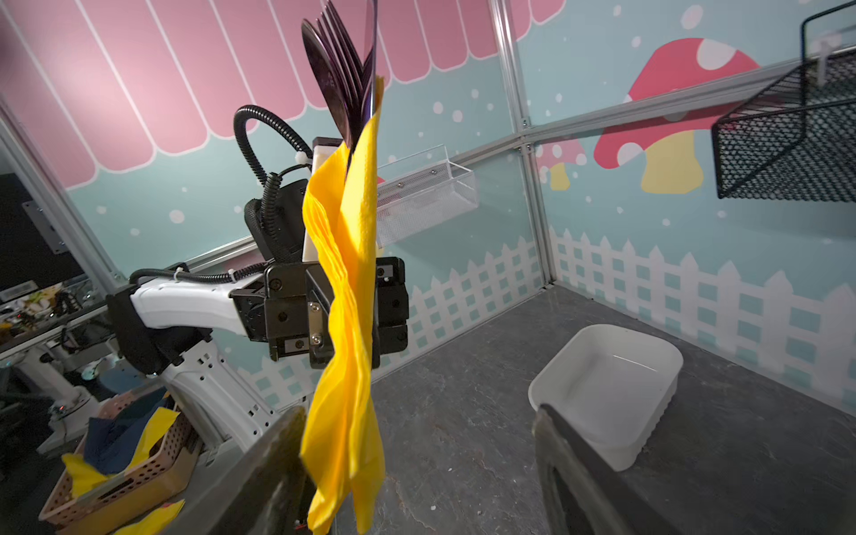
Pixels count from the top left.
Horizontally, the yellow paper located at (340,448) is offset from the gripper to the left.
